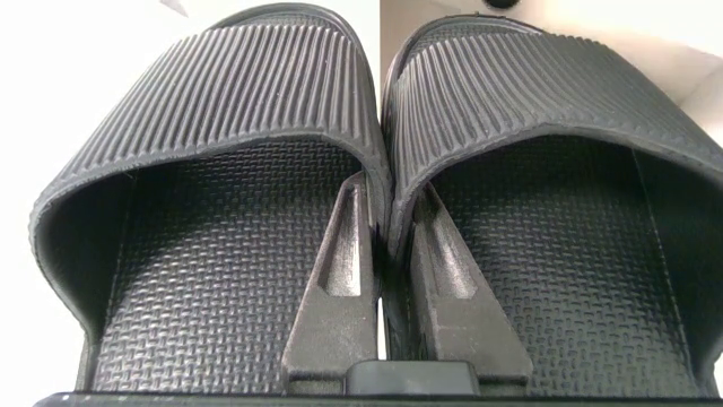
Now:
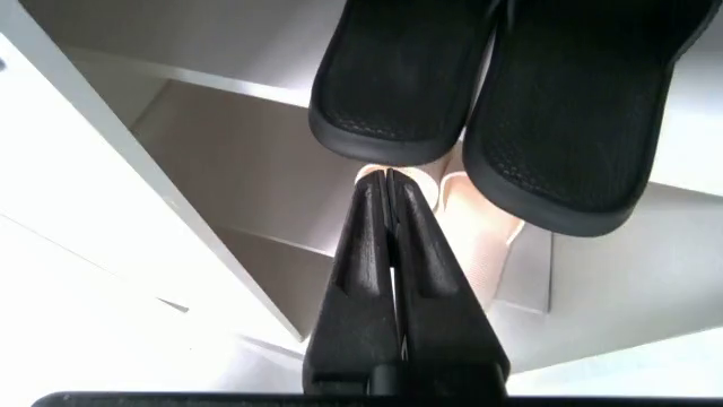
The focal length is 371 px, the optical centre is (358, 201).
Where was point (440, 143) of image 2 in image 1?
moved
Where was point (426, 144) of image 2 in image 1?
moved
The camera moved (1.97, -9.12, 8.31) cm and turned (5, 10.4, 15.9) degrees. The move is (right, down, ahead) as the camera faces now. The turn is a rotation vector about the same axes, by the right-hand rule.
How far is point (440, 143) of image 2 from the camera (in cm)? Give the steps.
Same point in image 1: it moved, so can't triangulate
Estimated depth ≈ 20.1 cm
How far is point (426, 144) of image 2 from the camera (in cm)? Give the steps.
Same point in image 1: it moved, so can't triangulate
Estimated depth ≈ 20.0 cm
